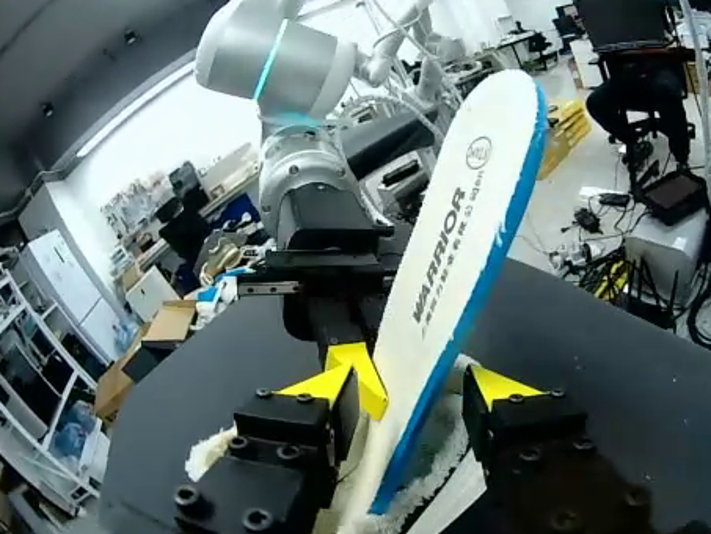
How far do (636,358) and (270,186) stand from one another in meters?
0.31

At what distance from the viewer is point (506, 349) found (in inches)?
8.55

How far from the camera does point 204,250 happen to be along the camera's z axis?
1.44m

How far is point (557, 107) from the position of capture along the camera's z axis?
1996mm

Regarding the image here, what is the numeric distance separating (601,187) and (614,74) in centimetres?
66.6

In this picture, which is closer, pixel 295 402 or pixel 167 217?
pixel 295 402

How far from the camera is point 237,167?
163.83 inches

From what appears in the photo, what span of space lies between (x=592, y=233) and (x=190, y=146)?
4.56 meters

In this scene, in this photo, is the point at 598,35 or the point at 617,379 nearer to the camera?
the point at 617,379

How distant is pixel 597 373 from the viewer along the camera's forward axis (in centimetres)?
15.8

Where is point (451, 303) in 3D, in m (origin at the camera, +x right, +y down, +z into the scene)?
(0.029, 0.012, 0.100)

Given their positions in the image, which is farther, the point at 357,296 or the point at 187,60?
the point at 187,60

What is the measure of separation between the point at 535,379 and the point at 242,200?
13.951 feet

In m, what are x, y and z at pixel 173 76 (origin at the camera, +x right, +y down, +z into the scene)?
(-2.527, -2.390, 3.360)

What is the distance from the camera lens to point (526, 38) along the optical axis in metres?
4.38

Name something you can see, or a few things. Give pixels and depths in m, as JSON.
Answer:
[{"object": "insole", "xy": [460, 233], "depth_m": 0.100}]

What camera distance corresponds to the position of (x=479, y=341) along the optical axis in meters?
0.24

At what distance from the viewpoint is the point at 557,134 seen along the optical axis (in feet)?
5.99
